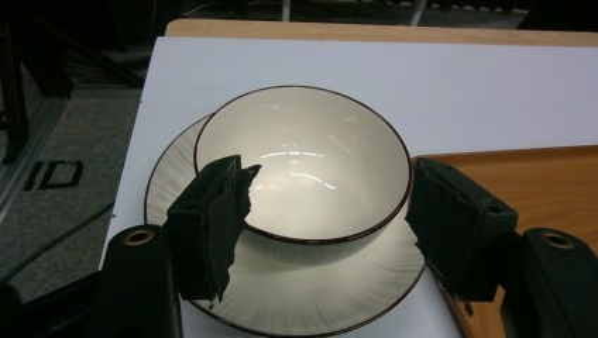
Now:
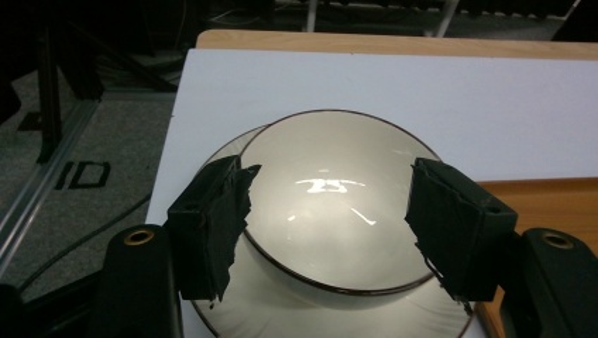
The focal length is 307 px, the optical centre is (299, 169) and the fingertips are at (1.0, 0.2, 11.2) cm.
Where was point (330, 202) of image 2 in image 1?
[294, 172]
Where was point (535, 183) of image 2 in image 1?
[488, 155]
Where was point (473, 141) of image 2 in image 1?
[432, 117]
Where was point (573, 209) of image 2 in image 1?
[523, 177]
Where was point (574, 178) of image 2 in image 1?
[524, 149]
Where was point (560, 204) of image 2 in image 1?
[511, 174]
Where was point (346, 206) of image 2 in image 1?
[309, 176]
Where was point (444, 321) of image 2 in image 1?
[399, 276]
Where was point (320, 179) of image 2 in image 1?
[284, 153]
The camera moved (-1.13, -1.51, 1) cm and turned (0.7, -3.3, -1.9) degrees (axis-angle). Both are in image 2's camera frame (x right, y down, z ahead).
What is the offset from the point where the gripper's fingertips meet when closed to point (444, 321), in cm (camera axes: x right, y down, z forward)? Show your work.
Match in image 1: (399, 276)
Lens distortion: small
Corrected for the turn = (399, 276) rotated by (-0.7, 3.3, 1.9) degrees = (416, 286)
Disparity in y = 286 − 321 = -35 px
Pixels from centre = 286 − 169 = 117 px
Depth = (focal length × move down − pixels from centre × move ahead) ÷ disparity = (307 × (-1.51) − 117 × 1) ÷ (-35) = (-463.57 − 117) ÷ (-35) = -580.57 ÷ (-35) = 16.6 cm
Right of the camera ≈ 8.0 cm
Down from the camera ≈ 8.3 cm
From the fingertips = (right, down, depth) − fingertips = (8.0, 8.3, 16.6) − (1.0, 0.2, 11.2) = (7.0, 8.1, 5.4) cm
Between the fingers? no
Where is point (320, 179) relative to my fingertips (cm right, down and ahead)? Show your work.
Match in image 1: (284, 153)
Lens distortion: small
Corrected for the turn = (284, 153) rotated by (-0.7, 3.3, 1.9) degrees = (302, 157)
Disparity in y = 157 − 179 = -22 px
Pixels from centre = 157 − 169 = -12 px
Depth = (focal length × move down − pixels from centre × move ahead) ÷ disparity = (307 × (-1.51) − (-12) × 1) ÷ (-22) = (-463.57 − (-12)) ÷ (-22) = -451.57 ÷ (-22) = 20.5 cm
Right of the camera = (x − centre x) × depth ÷ focal length = (320 − 299) × 20.5 ÷ 307 = 1.4 cm
Down from the camera = (y − centre y) × depth ÷ focal length = (179 − 169) × 20.5 ÷ 307 = 0.7 cm
From the fingertips = (right, down, depth) − fingertips = (1.4, 0.7, 20.5) − (1.0, 0.2, 11.2) = (0.4, 0.5, 9.3) cm
Between the fingers? no
